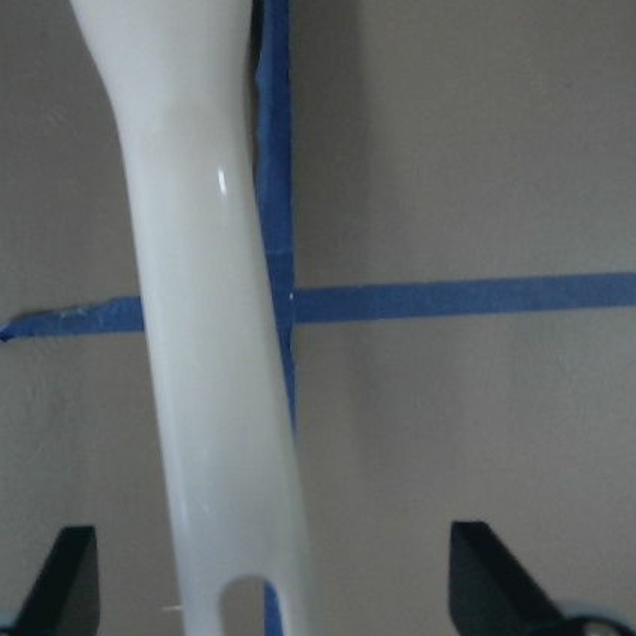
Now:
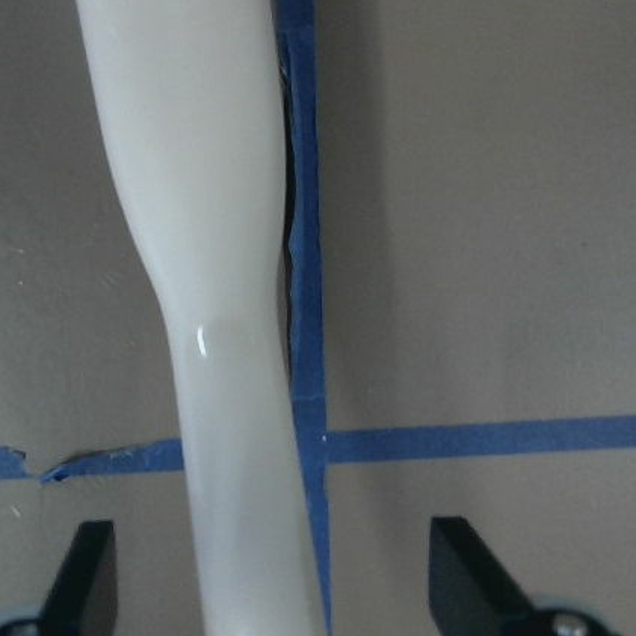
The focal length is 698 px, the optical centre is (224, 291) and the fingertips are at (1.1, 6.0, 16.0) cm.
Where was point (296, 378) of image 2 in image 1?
[264, 228]
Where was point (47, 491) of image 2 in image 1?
out of view
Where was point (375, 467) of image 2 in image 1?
[345, 328]
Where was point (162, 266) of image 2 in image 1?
[114, 56]
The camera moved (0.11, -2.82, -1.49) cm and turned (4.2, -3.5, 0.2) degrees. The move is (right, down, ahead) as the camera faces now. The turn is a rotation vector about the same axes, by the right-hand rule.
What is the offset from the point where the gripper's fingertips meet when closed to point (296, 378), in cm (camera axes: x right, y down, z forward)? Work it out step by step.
In image 1: (264, 228)
Lens distortion: small
Corrected for the turn = (264, 228) rotated by (-4.2, 3.5, -0.2) degrees = (307, 279)
Disparity in y = 279 - 378 = -99 px
Pixels from centre = 279 - 291 = -12 px
Depth = (focal length * move down - pixels from centre * move ahead) / disparity = (698 * (-2.82) - (-12) * (-1.49)) / (-99) = (-1968.36 - 17.88) / (-99) = -1986.24 / (-99) = 20.1 cm
Right of the camera = (x - centre x) * depth / focal length = (296 - 224) * 20.1 / 698 = 2.1 cm
Down from the camera = (y - centre y) * depth / focal length = (378 - 291) * 20.1 / 698 = 2.5 cm
Offset = (right, down, depth) - fingertips = (2.1, 2.5, 20.1) - (1.1, 6.0, 16.0) = (1.0, -3.5, 4.1) cm
If I closed now, would that point be between the fingertips? no
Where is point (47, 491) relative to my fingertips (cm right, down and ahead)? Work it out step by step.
In image 1: out of view, so can't triangulate
Depth ≈ 20.7 cm
Right of the camera = (x - centre x) * depth / focal length = (47 - 224) * 20.7 / 698 = -5.2 cm
Down from the camera = (y - centre y) * depth / focal length = (491 - 291) * 20.7 / 698 = 5.9 cm
Offset = (right, down, depth) - fingertips = (-5.2, 5.9, 20.7) - (1.1, 6.0, 16.0) = (-6.3, -0.1, 4.7) cm
If I closed now, would that point be between the fingertips? no
